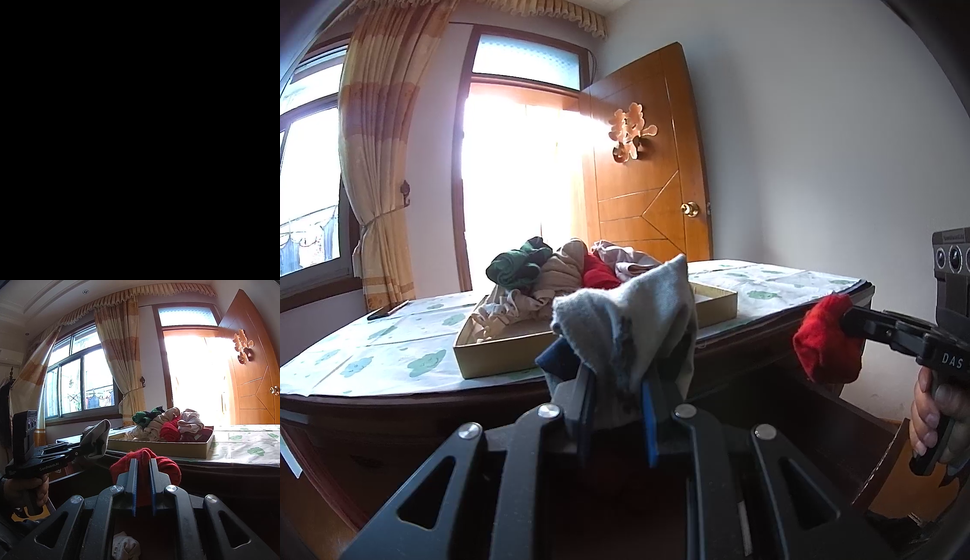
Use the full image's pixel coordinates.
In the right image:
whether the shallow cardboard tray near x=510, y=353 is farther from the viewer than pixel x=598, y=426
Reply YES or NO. YES.
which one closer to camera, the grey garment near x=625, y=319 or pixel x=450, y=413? The grey garment near x=625, y=319.
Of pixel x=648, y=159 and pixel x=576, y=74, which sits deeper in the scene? Pixel x=576, y=74.
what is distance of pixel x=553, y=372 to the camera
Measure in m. Around 0.105 m.
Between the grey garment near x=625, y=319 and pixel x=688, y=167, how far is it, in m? Around 1.037 m.
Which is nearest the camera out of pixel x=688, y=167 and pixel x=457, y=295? Pixel x=457, y=295.
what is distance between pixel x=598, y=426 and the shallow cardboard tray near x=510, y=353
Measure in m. Around 0.121 m.
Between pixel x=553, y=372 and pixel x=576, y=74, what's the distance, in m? Around 2.056 m.
